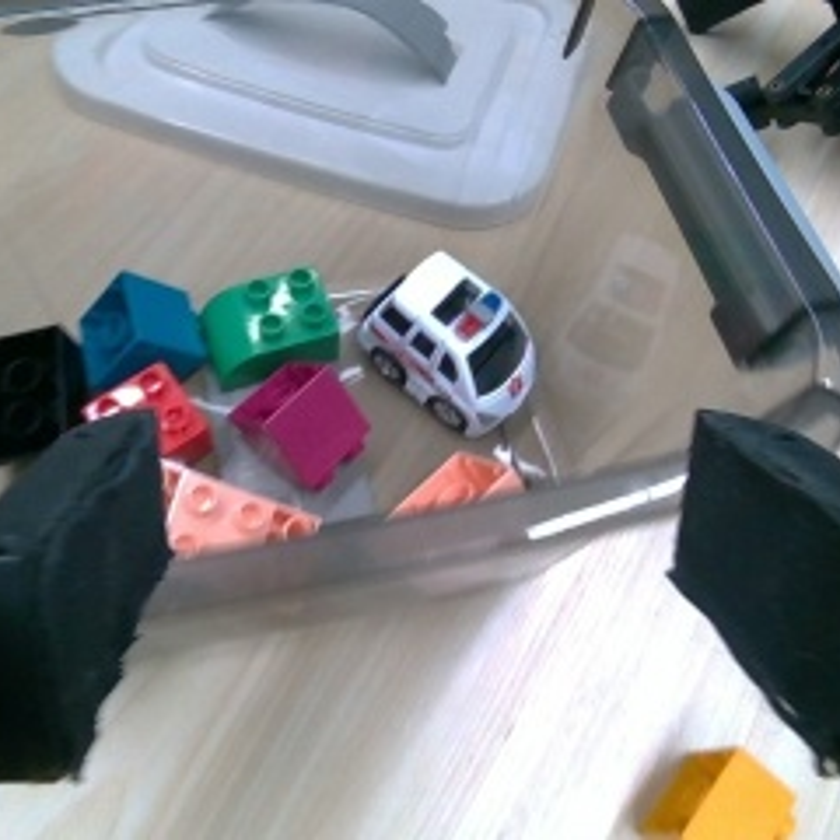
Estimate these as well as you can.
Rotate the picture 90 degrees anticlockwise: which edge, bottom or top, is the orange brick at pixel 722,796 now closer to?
top
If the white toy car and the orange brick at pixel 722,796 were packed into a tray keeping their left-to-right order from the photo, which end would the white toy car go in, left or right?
left
